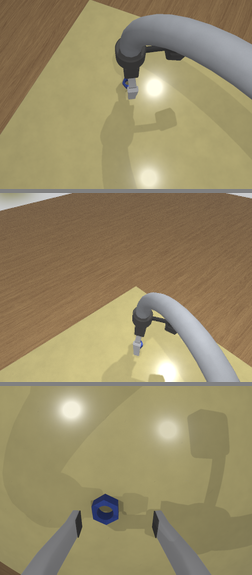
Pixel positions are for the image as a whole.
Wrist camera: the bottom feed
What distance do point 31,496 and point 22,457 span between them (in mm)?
59

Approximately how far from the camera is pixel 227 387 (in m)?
0.158

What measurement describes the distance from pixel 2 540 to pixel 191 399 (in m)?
0.391

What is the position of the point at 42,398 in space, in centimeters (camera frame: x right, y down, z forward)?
(-9.8, -9.8, 16.2)

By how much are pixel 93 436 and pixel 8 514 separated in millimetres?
194

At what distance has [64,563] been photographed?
26.0 centimetres

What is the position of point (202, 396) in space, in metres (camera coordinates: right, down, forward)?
(0.092, -0.098, 0.164)

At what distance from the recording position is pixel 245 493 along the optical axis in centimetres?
21.2

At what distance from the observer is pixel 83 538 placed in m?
0.237

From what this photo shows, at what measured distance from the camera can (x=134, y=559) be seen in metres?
0.254

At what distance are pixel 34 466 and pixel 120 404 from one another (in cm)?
13.4

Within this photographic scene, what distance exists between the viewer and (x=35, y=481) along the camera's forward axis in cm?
20.0

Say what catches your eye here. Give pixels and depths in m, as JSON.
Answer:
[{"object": "nut", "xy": [103, 515], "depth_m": 0.211}]

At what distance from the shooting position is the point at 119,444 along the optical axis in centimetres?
18.5

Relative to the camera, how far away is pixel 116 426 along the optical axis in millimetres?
177
